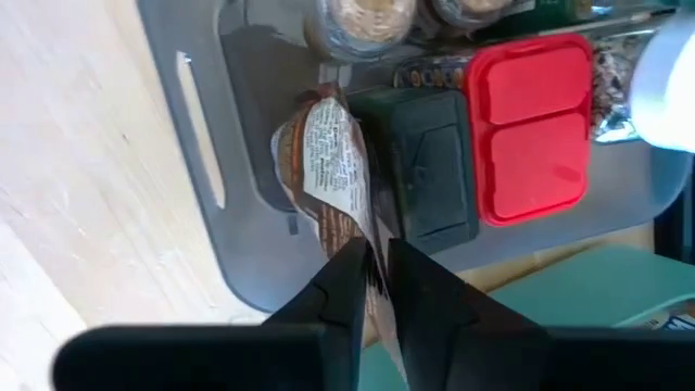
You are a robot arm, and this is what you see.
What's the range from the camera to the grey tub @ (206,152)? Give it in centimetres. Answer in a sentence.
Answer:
The depth is 18.8 centimetres.
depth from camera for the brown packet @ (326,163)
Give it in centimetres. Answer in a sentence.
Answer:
It's roughly 11.6 centimetres from the lens.
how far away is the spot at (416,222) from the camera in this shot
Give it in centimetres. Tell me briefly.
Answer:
Around 12.6 centimetres.
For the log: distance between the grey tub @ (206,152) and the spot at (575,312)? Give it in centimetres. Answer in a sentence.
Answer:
It's about 23.2 centimetres.
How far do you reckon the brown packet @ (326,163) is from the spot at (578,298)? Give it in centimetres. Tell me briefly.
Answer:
Around 20.0 centimetres.
